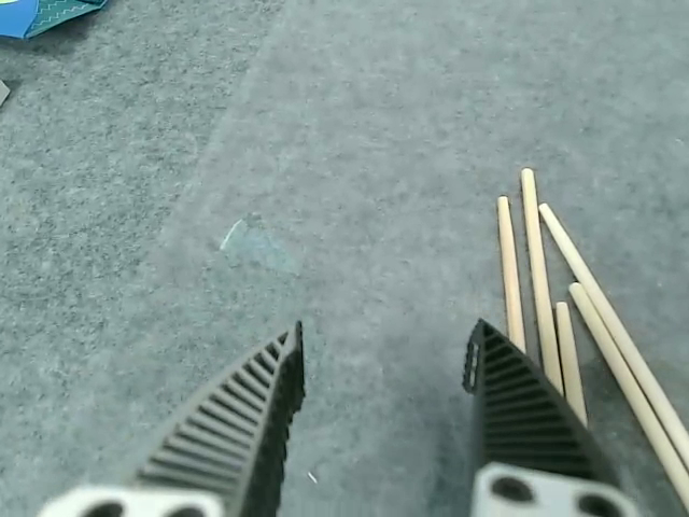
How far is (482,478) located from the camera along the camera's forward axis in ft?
0.242

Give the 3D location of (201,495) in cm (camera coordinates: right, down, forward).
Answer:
(-2.0, 3.5, 7.1)

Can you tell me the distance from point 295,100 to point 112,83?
0.414 feet

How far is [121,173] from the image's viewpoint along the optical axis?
0.272 m

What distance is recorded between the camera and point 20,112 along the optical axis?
0.312 metres

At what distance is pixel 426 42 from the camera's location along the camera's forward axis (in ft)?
0.958

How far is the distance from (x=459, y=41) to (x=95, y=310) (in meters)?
0.247

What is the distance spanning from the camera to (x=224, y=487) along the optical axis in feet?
0.251

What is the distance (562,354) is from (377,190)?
11.3cm

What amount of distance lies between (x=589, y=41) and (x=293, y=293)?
0.218m

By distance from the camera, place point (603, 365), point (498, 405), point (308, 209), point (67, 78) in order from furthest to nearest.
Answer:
point (67, 78), point (308, 209), point (603, 365), point (498, 405)

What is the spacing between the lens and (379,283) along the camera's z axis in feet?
0.714

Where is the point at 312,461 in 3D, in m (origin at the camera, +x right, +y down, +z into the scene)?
(-0.011, 0.077, 0.185)

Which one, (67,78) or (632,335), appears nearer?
(632,335)

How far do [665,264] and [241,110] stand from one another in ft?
0.750

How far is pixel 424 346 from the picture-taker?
20.1 centimetres

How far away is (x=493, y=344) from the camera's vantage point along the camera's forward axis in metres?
0.120

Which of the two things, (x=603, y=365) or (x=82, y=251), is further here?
(x=82, y=251)

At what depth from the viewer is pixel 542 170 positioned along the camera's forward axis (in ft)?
0.773

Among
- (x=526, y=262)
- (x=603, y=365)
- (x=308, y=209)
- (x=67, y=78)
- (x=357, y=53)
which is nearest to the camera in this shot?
(x=603, y=365)

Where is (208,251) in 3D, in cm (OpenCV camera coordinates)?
(-6.6, -0.4, 23.9)

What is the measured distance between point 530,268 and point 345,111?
133 millimetres

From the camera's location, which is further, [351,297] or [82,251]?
[82,251]
